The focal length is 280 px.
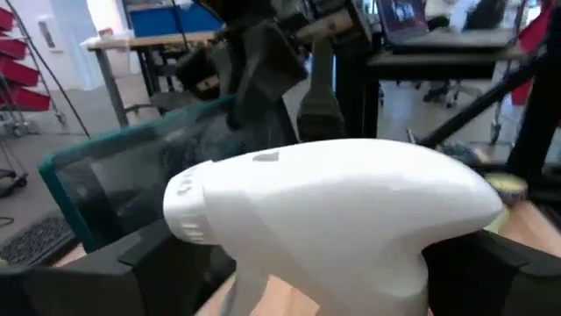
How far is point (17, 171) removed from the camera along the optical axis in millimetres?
2411

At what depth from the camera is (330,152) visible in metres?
0.069

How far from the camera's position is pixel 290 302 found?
33.8 cm

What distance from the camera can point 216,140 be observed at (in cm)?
18.8

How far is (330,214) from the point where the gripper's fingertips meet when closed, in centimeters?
4.6

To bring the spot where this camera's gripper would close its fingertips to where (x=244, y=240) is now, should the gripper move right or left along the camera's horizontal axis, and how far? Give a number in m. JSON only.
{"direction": "left", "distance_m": 0.019}

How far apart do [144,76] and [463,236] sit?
3578 millimetres

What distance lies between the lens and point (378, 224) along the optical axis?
6.3cm

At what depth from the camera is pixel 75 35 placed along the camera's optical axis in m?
3.954

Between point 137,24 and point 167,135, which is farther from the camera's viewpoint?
point 137,24

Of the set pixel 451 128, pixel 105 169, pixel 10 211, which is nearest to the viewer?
pixel 105 169

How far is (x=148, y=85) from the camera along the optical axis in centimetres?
316.6

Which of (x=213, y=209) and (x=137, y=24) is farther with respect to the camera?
(x=137, y=24)

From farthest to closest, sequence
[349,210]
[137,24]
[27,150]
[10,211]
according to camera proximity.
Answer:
1. [27,150]
2. [137,24]
3. [10,211]
4. [349,210]

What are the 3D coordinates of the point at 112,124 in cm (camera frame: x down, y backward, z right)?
(-40.5, -309.3, -186.9)

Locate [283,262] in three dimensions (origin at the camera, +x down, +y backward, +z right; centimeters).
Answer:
(2.5, -6.9, 0.0)

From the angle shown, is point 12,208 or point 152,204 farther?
point 12,208

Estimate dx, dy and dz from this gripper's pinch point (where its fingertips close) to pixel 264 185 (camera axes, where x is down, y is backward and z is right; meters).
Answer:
(-0.013, 0.042, -0.015)

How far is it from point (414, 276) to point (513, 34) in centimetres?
96.6

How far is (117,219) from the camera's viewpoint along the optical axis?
0.421ft

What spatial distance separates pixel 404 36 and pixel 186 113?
0.833 meters

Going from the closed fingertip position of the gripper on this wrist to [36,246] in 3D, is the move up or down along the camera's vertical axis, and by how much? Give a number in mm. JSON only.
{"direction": "down", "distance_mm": 115}

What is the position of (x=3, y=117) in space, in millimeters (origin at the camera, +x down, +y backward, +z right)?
(-496, -3177, -3161)

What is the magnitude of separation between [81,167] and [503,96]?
590 mm

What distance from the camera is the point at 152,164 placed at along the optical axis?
0.477 feet

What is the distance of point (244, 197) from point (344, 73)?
0.720 meters

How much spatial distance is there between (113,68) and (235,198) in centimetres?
302.0
